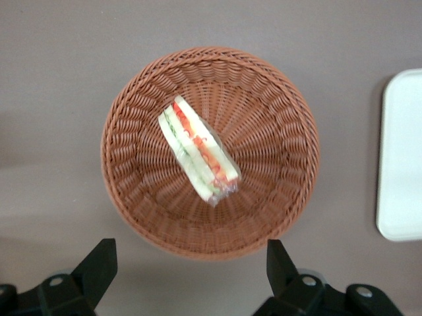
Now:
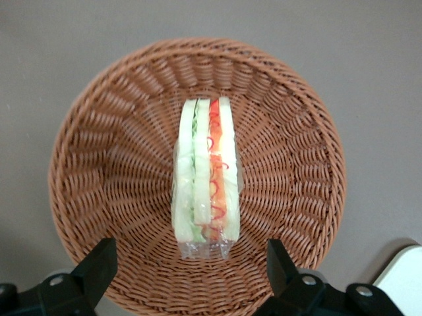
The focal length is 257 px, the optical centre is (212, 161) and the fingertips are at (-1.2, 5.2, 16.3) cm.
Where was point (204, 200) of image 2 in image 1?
[204, 168]
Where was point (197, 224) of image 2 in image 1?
[209, 183]
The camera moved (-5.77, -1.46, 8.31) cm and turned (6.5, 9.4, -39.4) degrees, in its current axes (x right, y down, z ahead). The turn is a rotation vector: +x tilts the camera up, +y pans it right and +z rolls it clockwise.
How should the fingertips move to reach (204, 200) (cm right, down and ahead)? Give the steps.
In image 1: (204, 168)
Lens distortion: small
Without the rotation = (204, 168) rotated by (-6.5, -9.4, 39.4) degrees = (152, 174)
Parallax in x = 152 − 204 = -52 px
Pixels from centre = 152 − 212 = -60 px
Depth = (focal length × move right − pixels from centre × move ahead) / parallax = (257 × (-5.77) − (-60) × 8.31) / (-52) = (-1482.89 − (-498.6)) / (-52) = -984.29 / (-52) = 18.9 cm
Right of the camera = (x − centre x) × depth / focal length = (204 − 212) × 18.9 / 257 = -0.6 cm
Down from the camera = (y − centre y) × depth / focal length = (200 − 161) × 18.9 / 257 = 2.9 cm
From the fingertips = (right, down, depth) − fingertips = (-0.6, 2.9, 18.9) − (-1.2, 5.2, 16.3) = (0.6, -2.3, 2.6) cm
Would closing now pinch that exact spot? no
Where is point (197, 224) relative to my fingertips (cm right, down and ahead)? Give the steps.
In image 1: (209, 183)
Lens distortion: small
Without the rotation = (209, 183) rotated by (-6.5, -9.4, 39.4) degrees = (146, 190)
Parallax in x = 146 − 197 = -51 px
Pixels from centre = 146 − 212 = -66 px
Depth = (focal length × move right − pixels from centre × move ahead) / parallax = (257 × (-5.77) − (-66) × 8.31) / (-51) = (-1482.89 − (-548.46)) / (-51) = -934.43 / (-51) = 18.3 cm
Right of the camera = (x − centre x) × depth / focal length = (197 − 212) × 18.3 / 257 = -1.1 cm
Down from the camera = (y − centre y) × depth / focal length = (224 − 161) × 18.3 / 257 = 4.5 cm
From the fingertips = (right, down, depth) − fingertips = (-1.1, 4.5, 18.3) − (-1.2, 5.2, 16.3) = (0.1, -0.7, 2.0) cm
Would closing now pinch that exact spot? no
